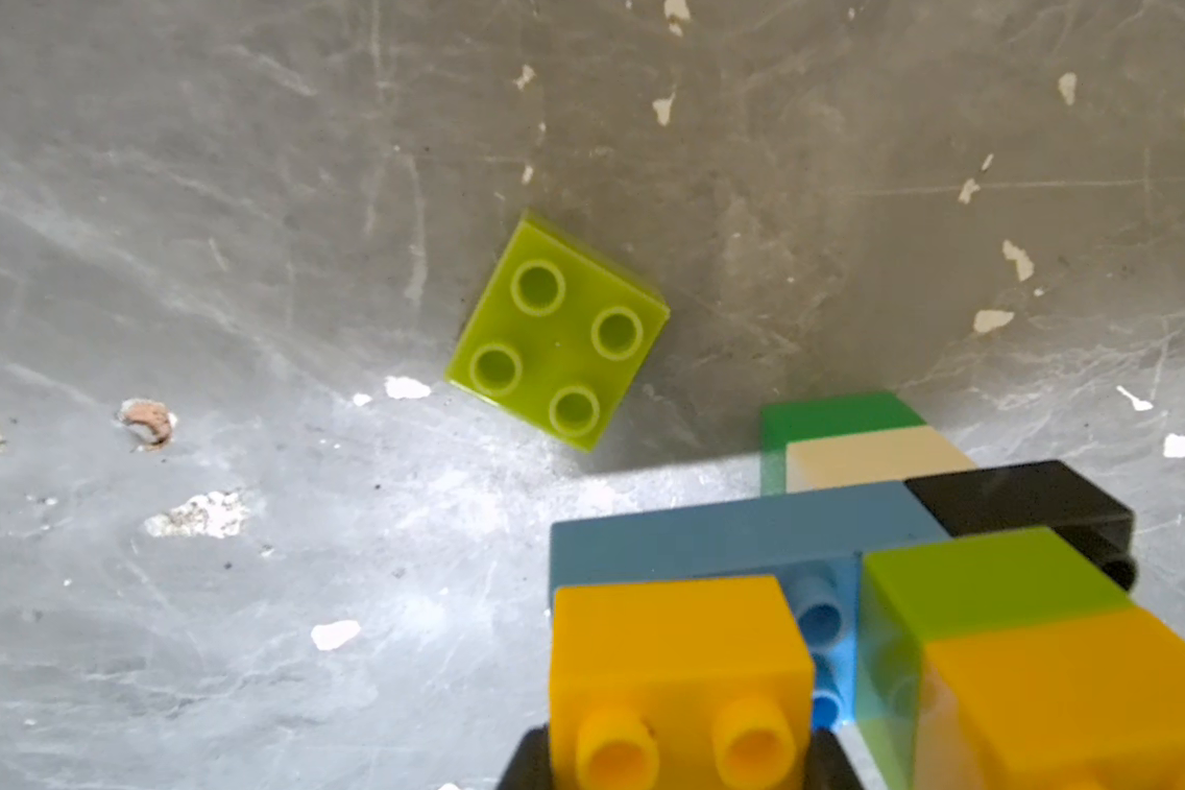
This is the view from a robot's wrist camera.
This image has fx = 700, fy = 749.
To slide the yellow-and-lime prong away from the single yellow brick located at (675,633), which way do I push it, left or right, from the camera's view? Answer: Right
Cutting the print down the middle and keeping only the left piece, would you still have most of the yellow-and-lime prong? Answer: No
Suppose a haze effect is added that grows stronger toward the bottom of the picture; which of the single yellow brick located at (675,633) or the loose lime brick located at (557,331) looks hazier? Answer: The single yellow brick
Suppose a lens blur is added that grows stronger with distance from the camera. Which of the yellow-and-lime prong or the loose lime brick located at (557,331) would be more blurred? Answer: The loose lime brick
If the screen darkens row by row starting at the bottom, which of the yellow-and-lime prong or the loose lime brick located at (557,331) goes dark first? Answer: The yellow-and-lime prong
